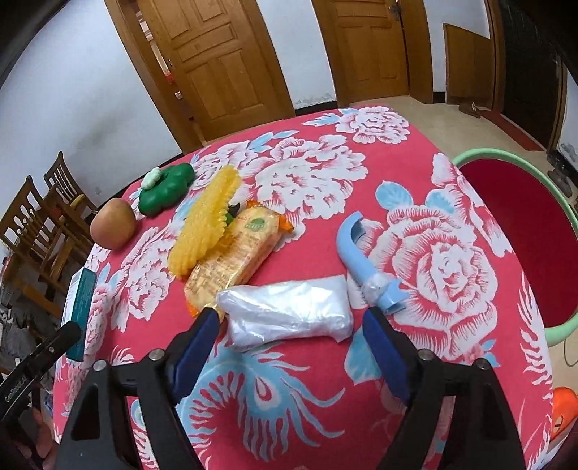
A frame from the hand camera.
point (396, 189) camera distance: 6.7 inches
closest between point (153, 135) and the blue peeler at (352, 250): the blue peeler at (352, 250)
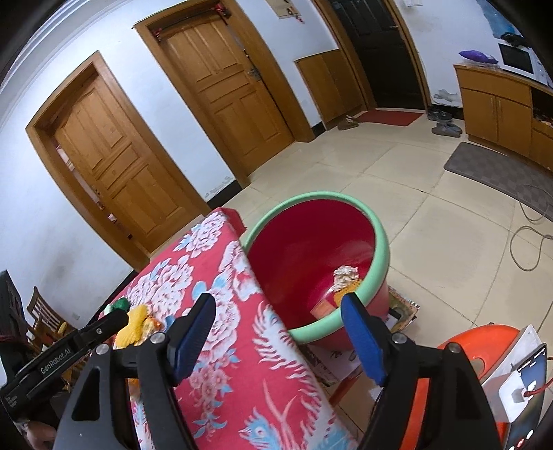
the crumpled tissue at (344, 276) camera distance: 18.3 inches
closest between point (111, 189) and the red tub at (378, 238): the red tub at (378, 238)
